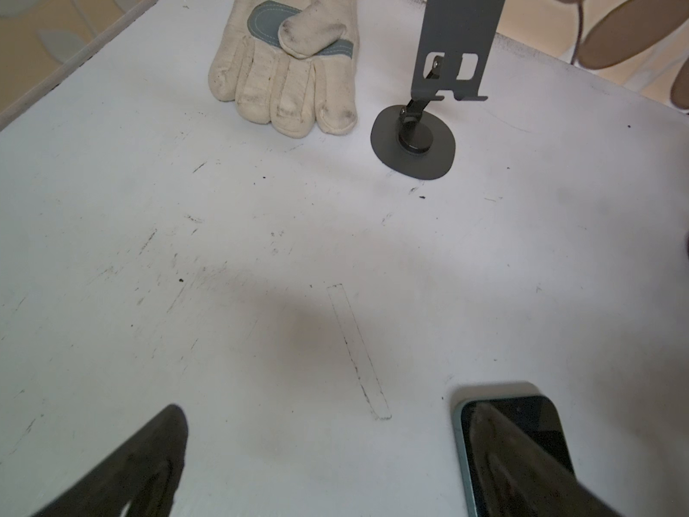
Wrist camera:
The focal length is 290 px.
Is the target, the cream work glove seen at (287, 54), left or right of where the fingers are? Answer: left
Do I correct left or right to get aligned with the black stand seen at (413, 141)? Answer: right
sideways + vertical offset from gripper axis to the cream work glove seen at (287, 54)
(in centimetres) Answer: left 4, up 13
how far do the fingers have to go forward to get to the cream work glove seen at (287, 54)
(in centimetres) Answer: 27
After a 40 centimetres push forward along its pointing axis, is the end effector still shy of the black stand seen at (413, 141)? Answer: no
